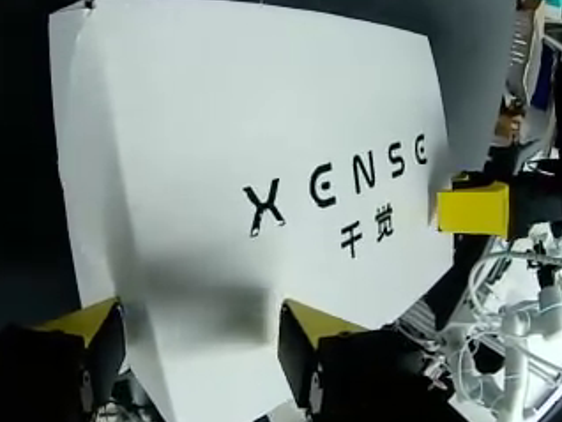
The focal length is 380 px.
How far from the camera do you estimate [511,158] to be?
1062 millimetres

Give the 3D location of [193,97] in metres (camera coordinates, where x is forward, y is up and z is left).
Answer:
(0.104, 0.033, 0.025)

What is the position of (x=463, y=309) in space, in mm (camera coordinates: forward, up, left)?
(1703, -514, -948)

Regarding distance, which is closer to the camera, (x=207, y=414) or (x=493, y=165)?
(x=207, y=414)

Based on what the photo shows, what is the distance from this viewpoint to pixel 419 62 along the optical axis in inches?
8.03

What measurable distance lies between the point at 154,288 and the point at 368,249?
108 mm

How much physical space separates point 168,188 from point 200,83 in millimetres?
33

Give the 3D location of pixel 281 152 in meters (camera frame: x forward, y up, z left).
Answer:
(0.131, 0.020, 0.000)

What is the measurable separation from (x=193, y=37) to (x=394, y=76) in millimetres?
122

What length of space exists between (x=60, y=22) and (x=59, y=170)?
56 millimetres

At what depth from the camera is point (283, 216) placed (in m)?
0.135

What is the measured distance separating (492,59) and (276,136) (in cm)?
47.0

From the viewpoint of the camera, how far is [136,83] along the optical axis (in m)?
0.091

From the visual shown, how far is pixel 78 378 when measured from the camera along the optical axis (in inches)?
2.69

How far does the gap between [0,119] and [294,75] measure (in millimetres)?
107

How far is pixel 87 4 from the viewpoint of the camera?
3.22 inches

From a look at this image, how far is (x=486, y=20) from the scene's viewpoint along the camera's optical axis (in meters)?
0.378

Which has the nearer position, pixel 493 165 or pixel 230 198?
pixel 230 198

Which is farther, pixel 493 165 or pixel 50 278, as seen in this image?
pixel 493 165

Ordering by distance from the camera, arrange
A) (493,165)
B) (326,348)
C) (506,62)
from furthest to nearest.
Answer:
(493,165), (506,62), (326,348)

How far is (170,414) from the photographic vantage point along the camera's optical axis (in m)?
0.119

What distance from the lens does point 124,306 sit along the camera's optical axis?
0.112m

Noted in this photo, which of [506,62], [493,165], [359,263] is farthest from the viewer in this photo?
[493,165]
